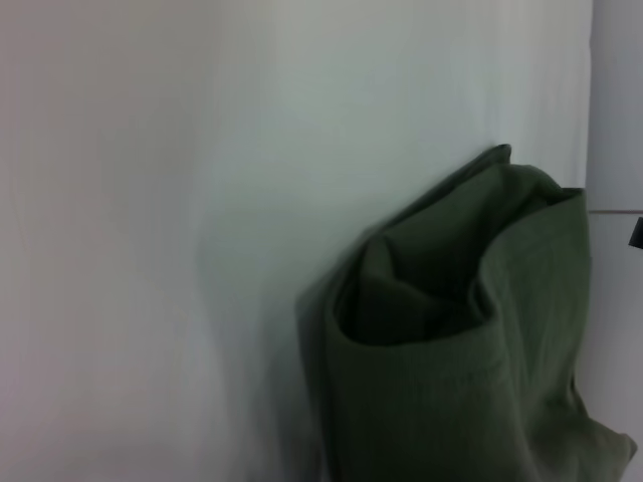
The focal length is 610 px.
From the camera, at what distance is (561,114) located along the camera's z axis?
574mm

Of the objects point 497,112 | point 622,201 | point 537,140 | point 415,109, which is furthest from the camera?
point 622,201

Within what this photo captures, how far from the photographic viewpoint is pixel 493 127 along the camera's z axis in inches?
14.43

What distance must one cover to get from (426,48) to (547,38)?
0.289m

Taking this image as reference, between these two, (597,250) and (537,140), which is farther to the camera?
(597,250)

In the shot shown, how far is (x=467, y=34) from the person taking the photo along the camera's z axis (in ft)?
1.033

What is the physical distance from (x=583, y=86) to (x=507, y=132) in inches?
14.62

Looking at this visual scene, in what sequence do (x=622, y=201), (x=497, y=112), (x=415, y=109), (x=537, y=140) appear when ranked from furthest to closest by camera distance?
1. (x=622, y=201)
2. (x=537, y=140)
3. (x=497, y=112)
4. (x=415, y=109)

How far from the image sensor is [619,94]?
75.5 cm

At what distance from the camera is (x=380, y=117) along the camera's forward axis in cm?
23.5

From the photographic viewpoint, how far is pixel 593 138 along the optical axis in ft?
2.505

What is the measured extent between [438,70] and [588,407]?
0.598 m

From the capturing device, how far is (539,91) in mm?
480

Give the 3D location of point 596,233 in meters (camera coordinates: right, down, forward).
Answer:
(0.342, -0.014, 0.752)

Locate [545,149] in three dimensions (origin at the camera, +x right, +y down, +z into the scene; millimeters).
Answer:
(191, -80, 512)

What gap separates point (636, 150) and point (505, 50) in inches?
17.41

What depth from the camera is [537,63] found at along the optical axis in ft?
1.540

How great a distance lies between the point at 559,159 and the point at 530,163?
13.0cm

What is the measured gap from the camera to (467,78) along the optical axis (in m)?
0.319

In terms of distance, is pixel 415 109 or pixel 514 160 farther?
pixel 514 160

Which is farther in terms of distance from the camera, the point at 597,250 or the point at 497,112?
the point at 597,250

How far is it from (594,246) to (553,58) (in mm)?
307

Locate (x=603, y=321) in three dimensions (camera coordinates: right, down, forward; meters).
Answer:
(0.345, 0.092, 0.740)
